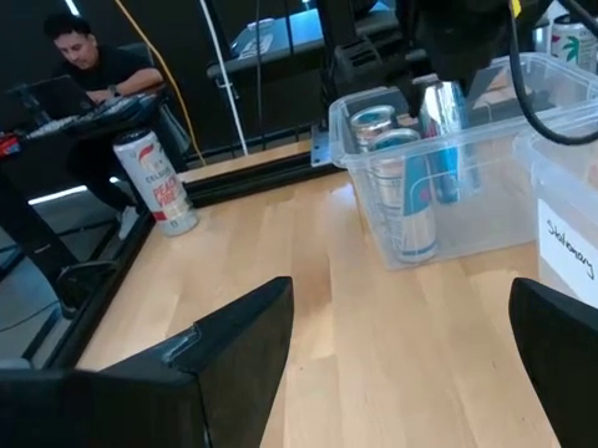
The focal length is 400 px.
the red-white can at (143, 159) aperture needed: 5.7 cm
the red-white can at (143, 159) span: 15.9 cm
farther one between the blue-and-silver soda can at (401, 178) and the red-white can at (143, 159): the red-white can
